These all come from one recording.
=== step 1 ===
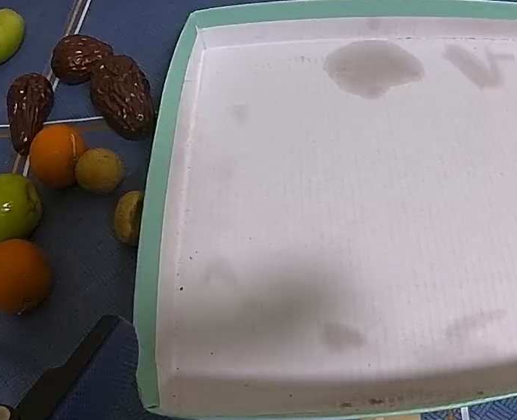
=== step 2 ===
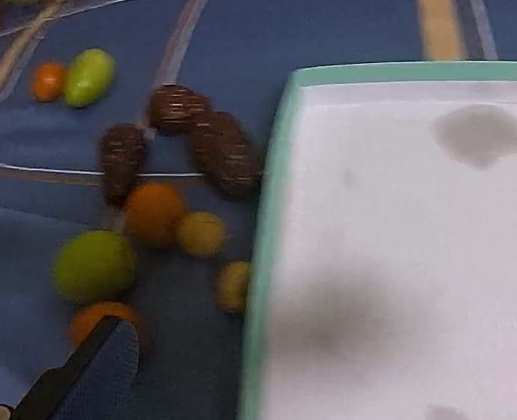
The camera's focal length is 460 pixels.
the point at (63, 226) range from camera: 29.0 cm
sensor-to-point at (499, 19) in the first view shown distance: 25.1 cm
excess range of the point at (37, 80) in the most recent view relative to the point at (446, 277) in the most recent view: 14.9 cm
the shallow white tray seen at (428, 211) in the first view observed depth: 21.2 cm
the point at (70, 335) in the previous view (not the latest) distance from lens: 20.8 cm
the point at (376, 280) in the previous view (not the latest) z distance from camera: 20.0 cm
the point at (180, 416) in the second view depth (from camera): 20.7 cm
